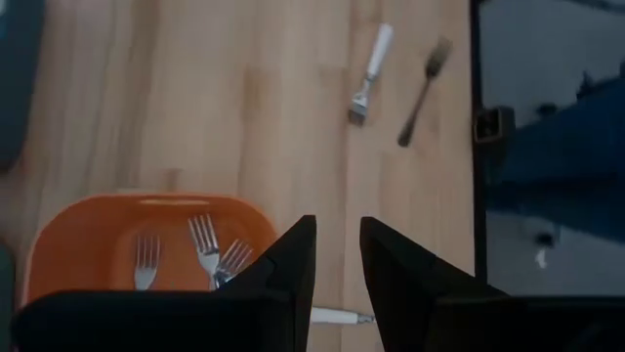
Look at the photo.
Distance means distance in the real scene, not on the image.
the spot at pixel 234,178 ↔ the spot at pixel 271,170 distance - 4.6 centimeters
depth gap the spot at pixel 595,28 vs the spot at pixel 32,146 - 22.5 centimeters
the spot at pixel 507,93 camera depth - 50.1 centimeters
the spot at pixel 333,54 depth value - 43.7 centimeters
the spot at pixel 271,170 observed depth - 39.8 centimeters
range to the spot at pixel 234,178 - 38.7 centimeters
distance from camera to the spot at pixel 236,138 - 39.3 centimeters
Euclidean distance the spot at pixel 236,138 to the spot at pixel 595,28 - 66.5 centimeters
